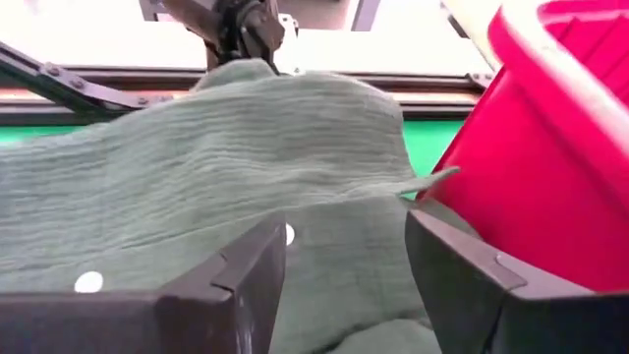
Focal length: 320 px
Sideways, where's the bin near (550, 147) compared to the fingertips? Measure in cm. 10.8 centimeters to the right
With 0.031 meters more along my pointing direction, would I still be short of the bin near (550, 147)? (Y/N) Y
